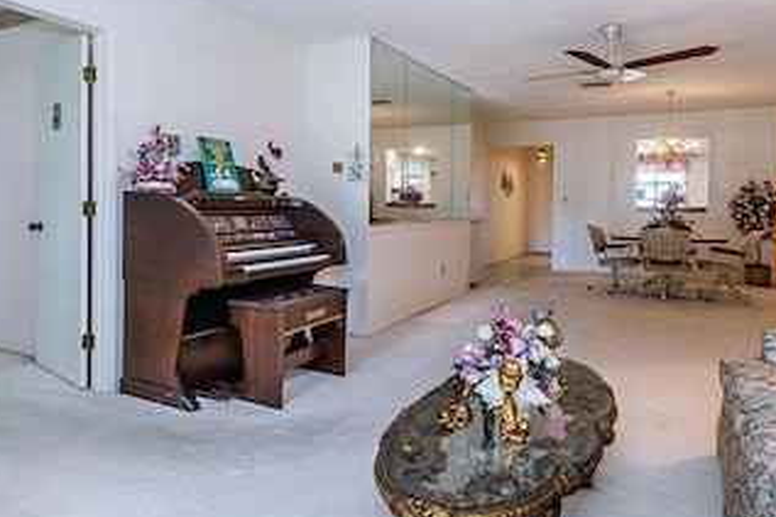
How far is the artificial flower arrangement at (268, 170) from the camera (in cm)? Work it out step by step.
Endpoints: (269, 141), (271, 194)
Real size ≈ 37.4 cm
Size in the image = √((271 - 269)² + (194 - 141)²) = 53 px
Focal length ≈ 600 px
Distance = focal length · real size / size in the image = 600 · 37.4 / 53 = 423.4 cm
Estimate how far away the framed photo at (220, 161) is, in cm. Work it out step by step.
Endpoints: (215, 137), (224, 193)
Real size ≈ 37.7 cm
Size in the image = √((224 - 215)² + (193 - 137)²) = 57 px
Distance = focal length · real size / size in the image = 600 · 37.7 / 57 = 396.8 cm
